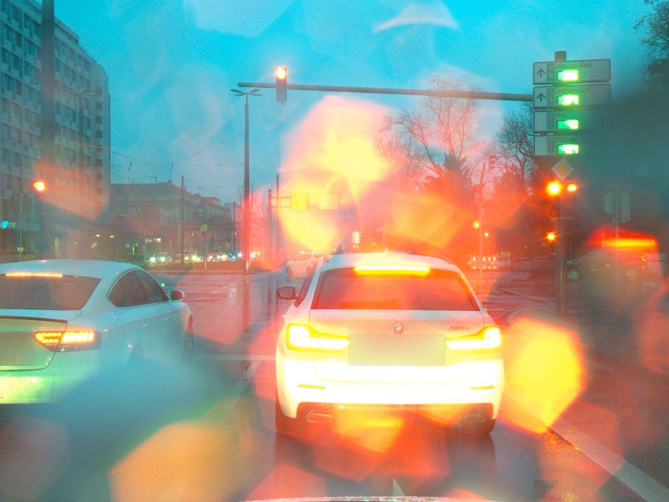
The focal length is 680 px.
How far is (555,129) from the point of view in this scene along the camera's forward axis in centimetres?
1622

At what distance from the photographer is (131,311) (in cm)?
604

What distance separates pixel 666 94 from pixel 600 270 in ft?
61.2

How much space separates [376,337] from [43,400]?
8.12 ft

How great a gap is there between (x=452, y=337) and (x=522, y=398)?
2.10 feet

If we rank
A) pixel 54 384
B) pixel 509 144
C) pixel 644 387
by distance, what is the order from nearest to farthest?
pixel 54 384 < pixel 644 387 < pixel 509 144

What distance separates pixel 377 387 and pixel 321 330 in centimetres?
55

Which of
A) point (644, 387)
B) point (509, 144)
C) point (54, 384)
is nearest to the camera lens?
point (54, 384)

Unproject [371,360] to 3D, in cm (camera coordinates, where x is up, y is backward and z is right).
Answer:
(-75, -482, 27)

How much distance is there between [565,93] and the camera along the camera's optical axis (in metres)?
16.1

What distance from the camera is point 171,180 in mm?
48750

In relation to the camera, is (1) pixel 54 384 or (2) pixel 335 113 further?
(2) pixel 335 113

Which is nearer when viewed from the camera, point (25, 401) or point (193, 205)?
point (25, 401)

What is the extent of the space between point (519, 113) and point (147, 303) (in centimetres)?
1246

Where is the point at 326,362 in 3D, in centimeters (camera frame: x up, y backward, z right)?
(-76, -485, -6)

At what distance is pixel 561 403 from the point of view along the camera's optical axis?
4.63m

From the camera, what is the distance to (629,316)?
1564 cm

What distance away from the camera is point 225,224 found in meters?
49.0

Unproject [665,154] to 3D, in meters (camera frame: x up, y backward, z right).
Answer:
(2.15, -15.57, 7.71)

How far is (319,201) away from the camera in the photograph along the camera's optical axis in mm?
69176

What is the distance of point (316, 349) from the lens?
4874 millimetres

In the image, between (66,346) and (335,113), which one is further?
(335,113)

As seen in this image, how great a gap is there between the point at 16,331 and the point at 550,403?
3.90m
